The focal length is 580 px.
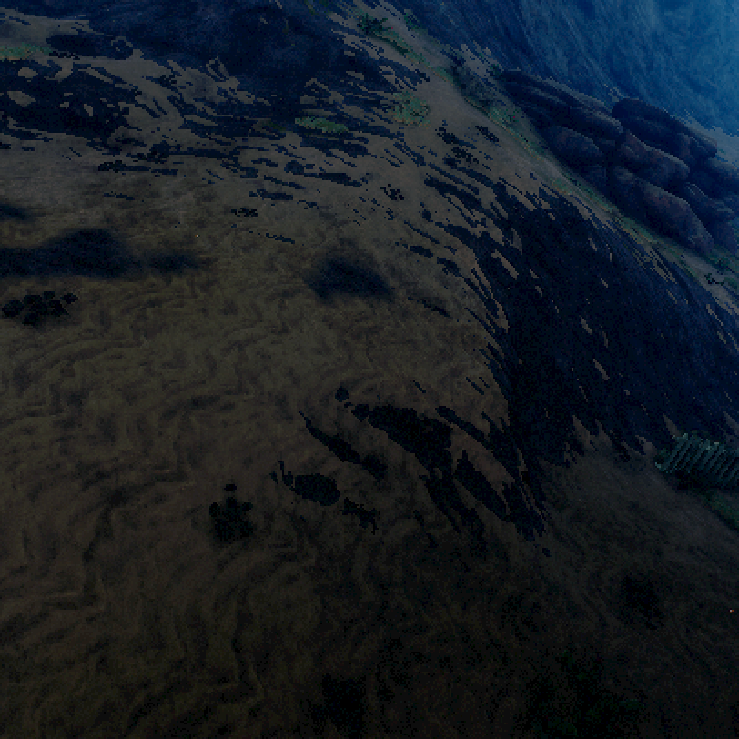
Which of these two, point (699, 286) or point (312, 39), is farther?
point (699, 286)

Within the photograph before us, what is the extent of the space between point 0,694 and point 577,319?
42.3 feet

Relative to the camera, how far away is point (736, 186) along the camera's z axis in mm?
28706

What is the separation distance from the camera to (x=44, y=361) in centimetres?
628

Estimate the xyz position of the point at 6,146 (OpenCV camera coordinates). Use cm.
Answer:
(-751, -463, 1172)

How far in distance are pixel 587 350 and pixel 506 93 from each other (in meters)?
16.3

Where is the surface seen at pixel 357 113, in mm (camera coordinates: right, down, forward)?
(-324, -6995, 15452)

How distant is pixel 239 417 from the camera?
6633 mm

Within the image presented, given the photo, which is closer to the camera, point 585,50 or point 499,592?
point 499,592

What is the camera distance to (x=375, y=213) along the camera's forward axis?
38.7 feet

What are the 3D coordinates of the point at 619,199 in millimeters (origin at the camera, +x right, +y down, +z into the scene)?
(10303, -7056, 23643)

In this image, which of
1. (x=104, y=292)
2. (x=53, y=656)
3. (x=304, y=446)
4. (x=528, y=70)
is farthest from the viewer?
(x=528, y=70)

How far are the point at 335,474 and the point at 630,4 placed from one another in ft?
185

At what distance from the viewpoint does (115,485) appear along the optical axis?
5.41m

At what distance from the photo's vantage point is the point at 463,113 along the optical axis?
18.0 meters

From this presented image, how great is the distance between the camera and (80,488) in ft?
17.3

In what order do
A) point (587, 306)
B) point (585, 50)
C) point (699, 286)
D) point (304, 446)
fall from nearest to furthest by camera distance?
point (304, 446) < point (587, 306) < point (699, 286) < point (585, 50)

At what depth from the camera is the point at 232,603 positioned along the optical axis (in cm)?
518

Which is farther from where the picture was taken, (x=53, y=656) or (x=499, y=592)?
(x=499, y=592)

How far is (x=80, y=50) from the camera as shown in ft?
54.7

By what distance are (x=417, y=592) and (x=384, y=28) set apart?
21.6 meters

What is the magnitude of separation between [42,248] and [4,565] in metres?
5.28

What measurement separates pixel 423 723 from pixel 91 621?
2858 mm
